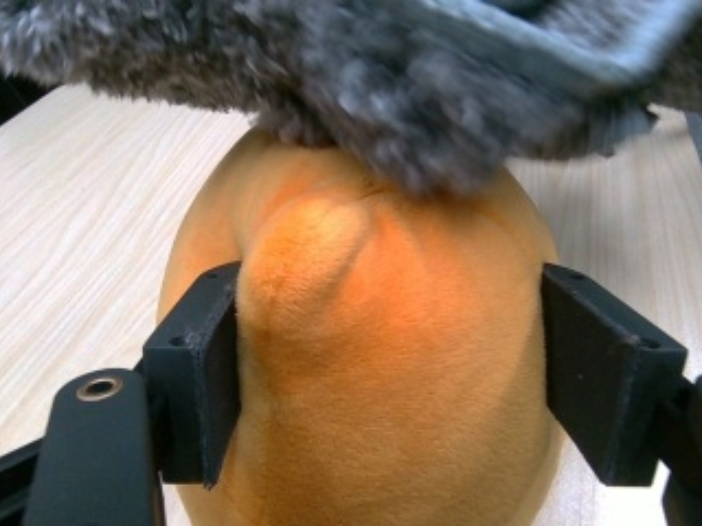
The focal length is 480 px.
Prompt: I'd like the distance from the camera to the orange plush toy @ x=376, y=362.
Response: 7.6 centimetres.

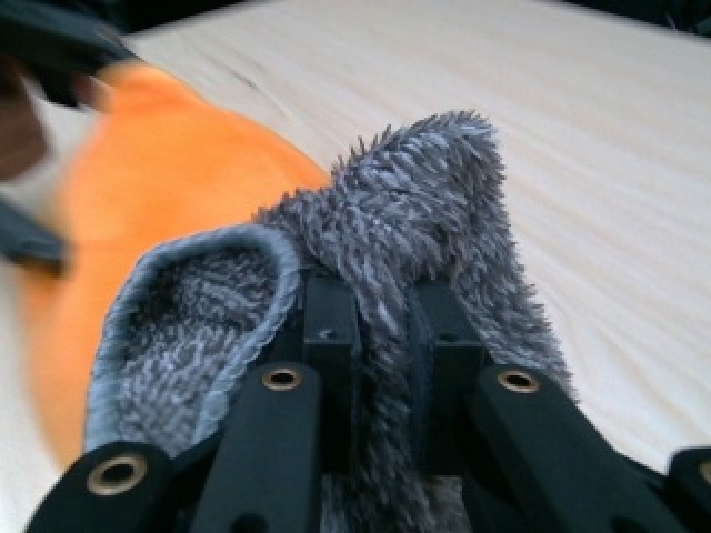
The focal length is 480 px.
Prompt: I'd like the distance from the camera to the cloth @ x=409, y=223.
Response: 9.3 centimetres.

